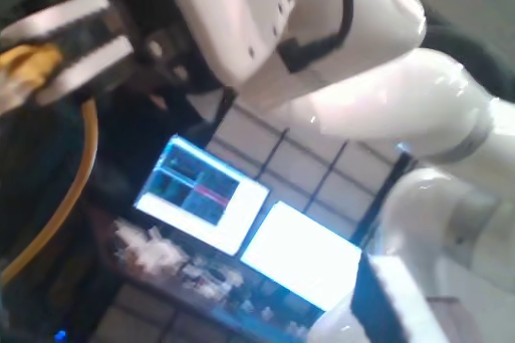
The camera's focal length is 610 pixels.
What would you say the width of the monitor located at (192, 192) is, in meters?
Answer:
0.31 m
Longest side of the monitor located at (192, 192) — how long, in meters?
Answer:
0.44 m
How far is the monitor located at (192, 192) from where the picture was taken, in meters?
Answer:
2.35 m
